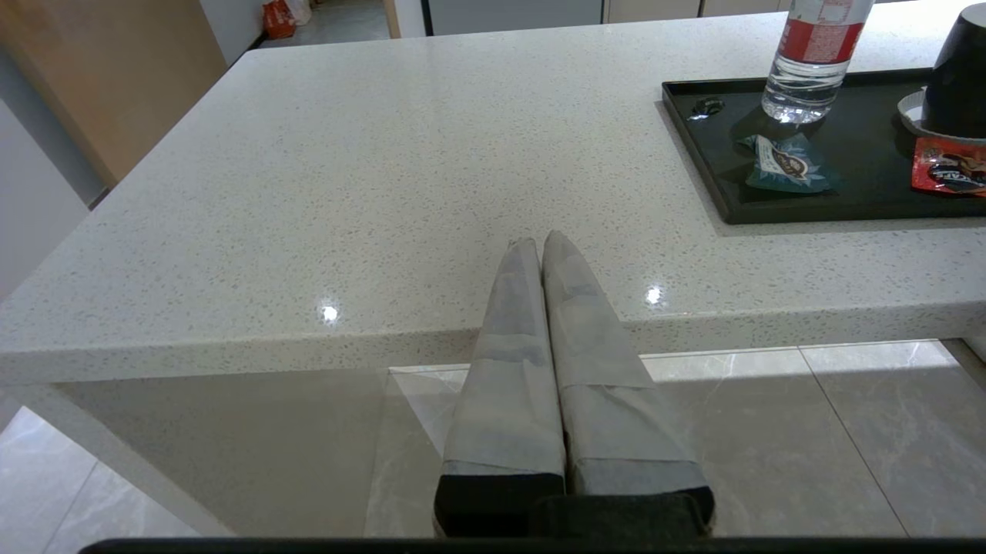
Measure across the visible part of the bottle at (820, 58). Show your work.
True size: about 6.3 cm
Opposite edges: (780, 42), (846, 69)
Size in the image = sqrt((846 - 780)^2 + (69 - 42)^2) = 71 px
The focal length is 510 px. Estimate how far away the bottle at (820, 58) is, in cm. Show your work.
Depth = focal length * true size / size in the image = 510 * 6.3 / 71 = 45.3 cm
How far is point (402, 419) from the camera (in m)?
1.28
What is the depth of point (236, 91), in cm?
65.4
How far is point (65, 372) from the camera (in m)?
0.36
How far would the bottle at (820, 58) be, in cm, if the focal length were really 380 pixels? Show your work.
Depth = focal length * true size / size in the image = 380 * 6.3 / 71 = 33.7 cm
